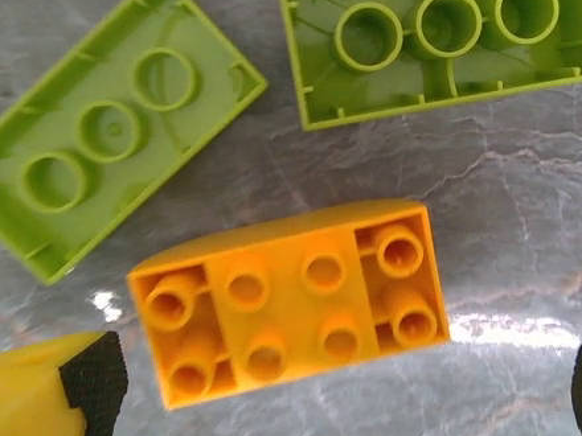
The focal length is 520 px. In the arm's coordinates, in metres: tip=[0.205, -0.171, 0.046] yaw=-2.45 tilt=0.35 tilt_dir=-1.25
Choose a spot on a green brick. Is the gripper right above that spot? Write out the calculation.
Green brick: pixel (524, 5)
Spot straight below the gripper: (340, 322)
Offset right in the picture ~ 0.042 m
Offset up in the picture ~ 0.065 m
Picture right, in the arm's axes = (cos(yaw), sin(yaw)) = (cos(-2.45), sin(-2.45)) = (-0.770, -0.638)
Picture up, in the arm's axes = (-sin(yaw), cos(yaw)) = (0.638, -0.770)
Move = offset right * picture right + offset up * picture up = 0.042 * (-0.770, -0.638) + 0.065 * (0.638, -0.770) = (0.009, -0.077) m
New position = tip + move = (0.205, -0.171) + (0.009, -0.077) = (0.214, -0.248) m
Distance to move = sqrt(0.009**2 + (-0.077)**2) = 0.078 m
Lined up (within 0.02 m)? 0.078 >= 0.02, so no
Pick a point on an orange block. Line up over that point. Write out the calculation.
Orange block: pixel (253, 307)
Spot straight below the gripper: (340, 322)
Offset right in the picture ~ -0.018 m
Offset up in the picture ~ 0.005 m
Picture right, in the arm's axes = (cos(yaw), sin(yaw)) = (cos(-2.45), sin(-2.45)) = (-0.770, -0.638)
Picture up, in the arm's axes = (-sin(yaw), cos(yaw)) = (0.638, -0.770)
Move = offset right * picture right + offset up * picture up = -0.018 * (-0.770, -0.638) + 0.005 * (0.638, -0.770) = (0.017, 0.008) m
New position = tip + move = (0.205, -0.171) + (0.017, 0.008) = (0.222, -0.163) m
Distance to move = sqrt(0.017**2 + 0.008**2) = 0.019 m
Lined up to begin with (within 0.02 m)? 0.019 < 0.02, so yes
